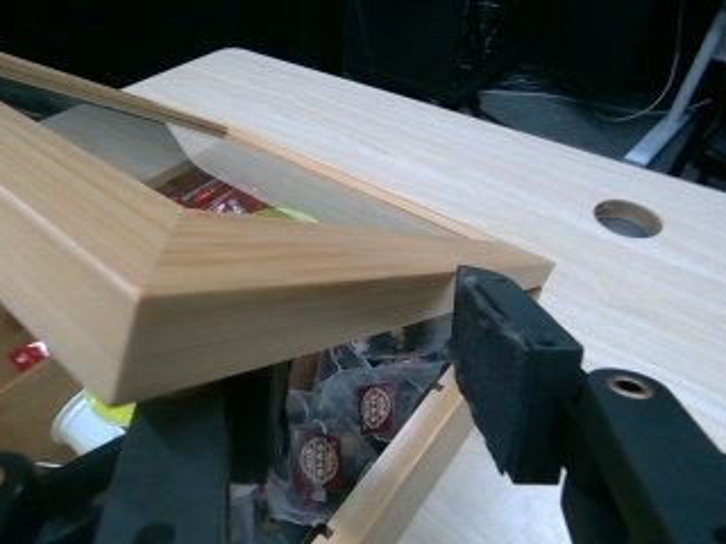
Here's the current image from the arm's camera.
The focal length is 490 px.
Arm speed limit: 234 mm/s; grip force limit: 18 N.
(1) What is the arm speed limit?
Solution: The arm speed limit is 234 mm/s.
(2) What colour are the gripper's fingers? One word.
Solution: Black
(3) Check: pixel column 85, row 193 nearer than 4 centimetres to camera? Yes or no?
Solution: No
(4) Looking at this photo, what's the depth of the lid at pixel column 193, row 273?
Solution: 5.8 centimetres
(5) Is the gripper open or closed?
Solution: The gripper is open, with its jaws apart.
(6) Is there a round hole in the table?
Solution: Yes, there is.
